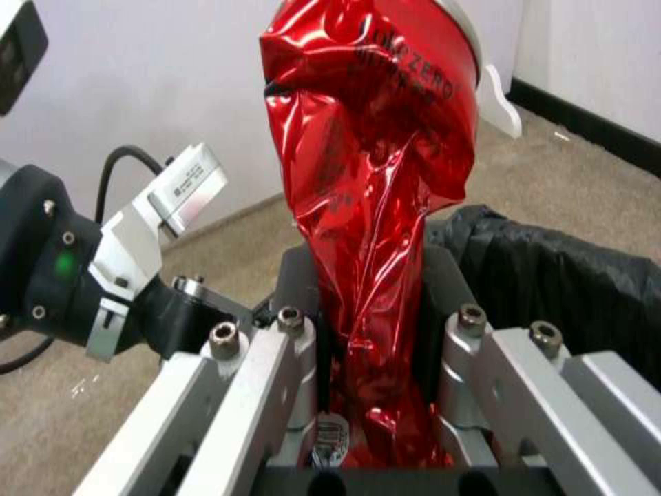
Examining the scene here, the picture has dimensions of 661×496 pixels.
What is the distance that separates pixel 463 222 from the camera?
7.64 inches

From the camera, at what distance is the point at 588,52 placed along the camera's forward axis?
0.762m

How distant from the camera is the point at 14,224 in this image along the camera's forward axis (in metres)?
0.143

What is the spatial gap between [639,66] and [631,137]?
110mm

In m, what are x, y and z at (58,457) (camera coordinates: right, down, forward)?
(-0.420, 0.240, 0.509)

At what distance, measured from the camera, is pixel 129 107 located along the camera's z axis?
23.74 inches

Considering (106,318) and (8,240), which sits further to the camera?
(106,318)

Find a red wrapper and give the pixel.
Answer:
(372, 173)

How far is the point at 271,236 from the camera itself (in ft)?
2.474

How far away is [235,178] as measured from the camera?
0.739m

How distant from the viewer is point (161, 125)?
2.087 ft

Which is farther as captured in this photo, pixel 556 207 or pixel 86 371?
pixel 556 207

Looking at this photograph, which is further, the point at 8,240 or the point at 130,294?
the point at 130,294

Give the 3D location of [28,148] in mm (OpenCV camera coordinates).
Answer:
(-522, -131, 569)

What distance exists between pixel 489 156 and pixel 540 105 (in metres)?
0.224

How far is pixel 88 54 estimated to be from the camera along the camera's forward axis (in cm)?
54.8

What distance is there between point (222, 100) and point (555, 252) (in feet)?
2.117

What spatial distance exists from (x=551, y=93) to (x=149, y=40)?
0.942 meters
